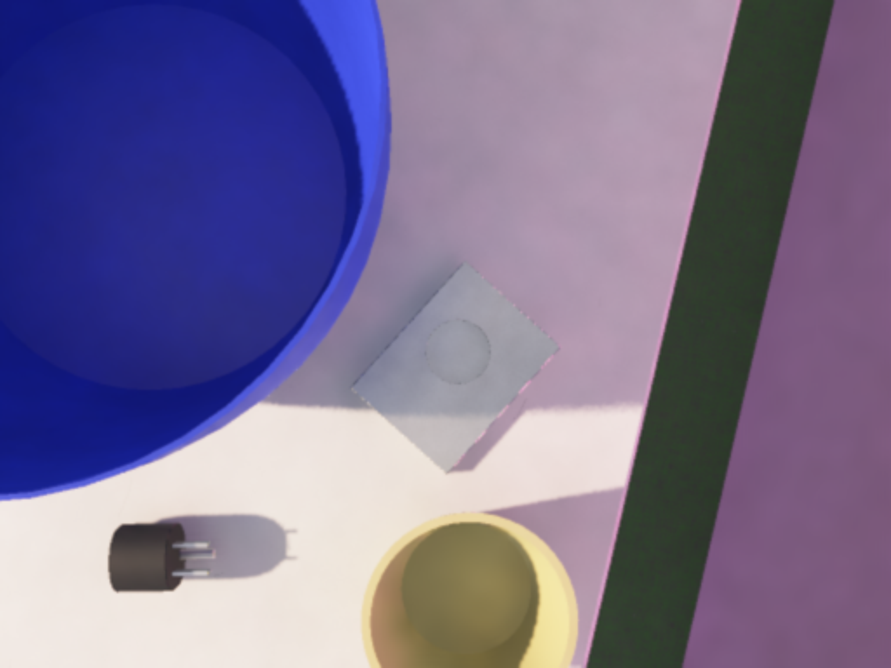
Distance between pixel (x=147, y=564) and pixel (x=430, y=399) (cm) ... 15
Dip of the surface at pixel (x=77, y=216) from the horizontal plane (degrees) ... 0
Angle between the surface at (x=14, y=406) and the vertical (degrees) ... 14
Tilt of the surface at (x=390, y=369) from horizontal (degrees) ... 0
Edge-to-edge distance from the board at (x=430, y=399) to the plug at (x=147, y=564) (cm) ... 10
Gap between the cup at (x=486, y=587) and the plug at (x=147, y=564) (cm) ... 8
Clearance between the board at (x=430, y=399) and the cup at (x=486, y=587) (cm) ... 2
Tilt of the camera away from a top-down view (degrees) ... 2
